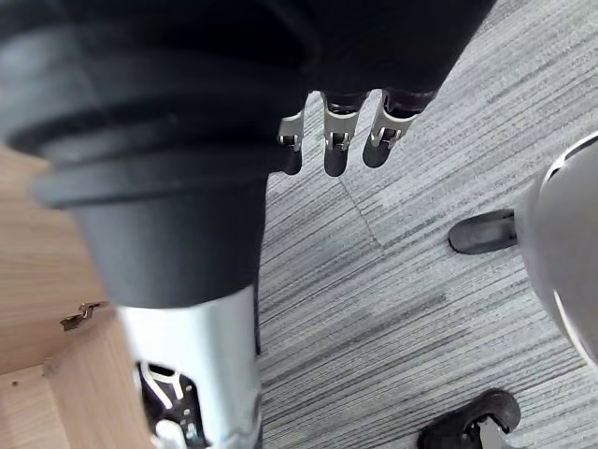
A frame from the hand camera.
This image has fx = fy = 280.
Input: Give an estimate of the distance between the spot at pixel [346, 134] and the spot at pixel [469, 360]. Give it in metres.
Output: around 0.526 metres
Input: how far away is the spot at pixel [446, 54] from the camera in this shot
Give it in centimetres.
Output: around 7.2 centimetres
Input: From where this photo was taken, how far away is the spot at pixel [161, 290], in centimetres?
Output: around 5.2 centimetres
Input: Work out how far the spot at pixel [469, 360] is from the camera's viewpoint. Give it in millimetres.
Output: around 502 millimetres
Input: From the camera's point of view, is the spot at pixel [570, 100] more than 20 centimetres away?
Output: yes
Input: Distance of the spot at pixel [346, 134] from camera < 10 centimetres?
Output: no
